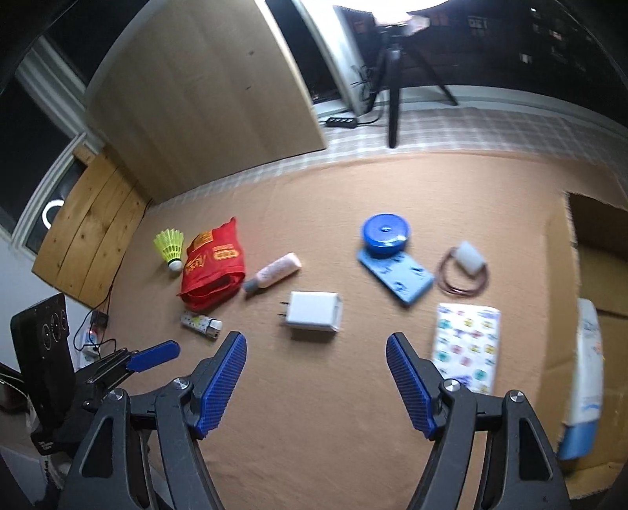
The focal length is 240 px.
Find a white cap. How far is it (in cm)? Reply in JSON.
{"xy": [469, 256], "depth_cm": 19.3}
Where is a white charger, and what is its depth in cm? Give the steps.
Position in the image: (314, 317)
Edges: (311, 330), (316, 292)
Span in pixels = sqrt((316 - 311)**2 + (330 - 292)**2) = 38 px
Real span ~ 3.6 cm
Distance from the camera = focal length * real span / span in pixels = 240 * 3.6 / 38 = 22.7 cm
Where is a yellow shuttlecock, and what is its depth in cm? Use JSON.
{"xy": [170, 248], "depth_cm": 37.7}
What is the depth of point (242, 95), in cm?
31.3
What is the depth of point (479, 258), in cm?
18.9
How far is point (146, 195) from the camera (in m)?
0.618
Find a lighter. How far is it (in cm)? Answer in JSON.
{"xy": [201, 324], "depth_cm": 29.5}
